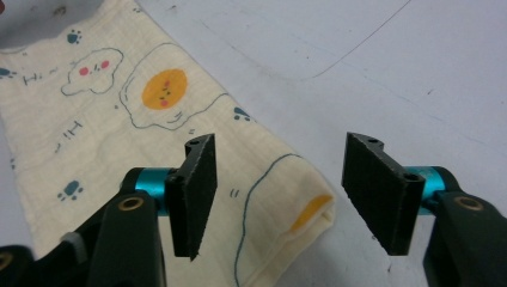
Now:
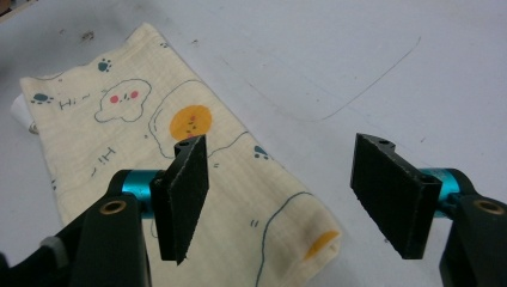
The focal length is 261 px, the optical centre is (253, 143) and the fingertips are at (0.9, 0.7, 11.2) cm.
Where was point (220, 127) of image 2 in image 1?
[196, 90]
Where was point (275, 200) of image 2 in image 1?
[258, 165]
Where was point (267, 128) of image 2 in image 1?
[250, 89]
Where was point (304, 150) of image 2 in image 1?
[292, 109]
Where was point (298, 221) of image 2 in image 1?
[284, 187]
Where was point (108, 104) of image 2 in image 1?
[76, 77]
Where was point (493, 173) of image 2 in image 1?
out of view
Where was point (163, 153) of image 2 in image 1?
[134, 123]
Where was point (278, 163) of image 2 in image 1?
[261, 124]
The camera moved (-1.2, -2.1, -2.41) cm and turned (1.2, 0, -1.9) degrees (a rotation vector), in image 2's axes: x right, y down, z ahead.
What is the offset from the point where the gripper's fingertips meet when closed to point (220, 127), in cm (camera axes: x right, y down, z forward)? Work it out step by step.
Match in image 1: (196, 90)
Lens distortion: small
Without the rotation = (196, 90) rotated by (-1.2, 0, 1.9) degrees = (198, 94)
Shift in y = 94 − 127 = -33 px
Pixels from centre = 94 − 143 = -49 px
Depth = (focal length × move down − pixels from centre × move ahead) / shift = (261 × (-2.1) − (-49) × (-2.41)) / (-33) = (-548.1 − 118.09) / (-33) = -666.19 / (-33) = 20.2 cm
Right of the camera = (x − centre x) × depth / focal length = (220 − 253) × 20.2 / 261 = -2.6 cm
Down from the camera = (y − centre y) × depth / focal length = (127 − 143) × 20.2 / 261 = -1.2 cm
From the fingertips = (right, down, depth) − fingertips = (-2.6, -1.2, 20.2) − (0.9, 0.7, 11.2) = (-3.5, -1.9, 9.0) cm
Would the fingertips close on that exact spot? no
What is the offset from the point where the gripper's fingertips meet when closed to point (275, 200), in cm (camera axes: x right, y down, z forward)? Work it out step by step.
Match in image 1: (258, 165)
Lens distortion: small
Without the rotation = (258, 165) rotated by (-1.2, 0, 1.9) degrees = (257, 171)
Shift in y = 171 − 200 = -29 px
Pixels from centre = 171 − 143 = 28 px
Depth = (focal length × move down − pixels from centre × move ahead) / shift = (261 × (-2.1) − 28 × (-2.41)) / (-29) = (-548.1 − (-67.48)) / (-29) = -480.62 / (-29) = 16.6 cm
Right of the camera = (x − centre x) × depth / focal length = (275 − 253) × 16.6 / 261 = 1.4 cm
Down from the camera = (y − centre y) × depth / focal length = (200 − 143) × 16.6 / 261 = 3.6 cm
From the fingertips = (right, down, depth) − fingertips = (1.4, 3.6, 16.6) − (0.9, 0.7, 11.2) = (0.5, 2.9, 5.4) cm
Would the fingertips close on that exact spot? no
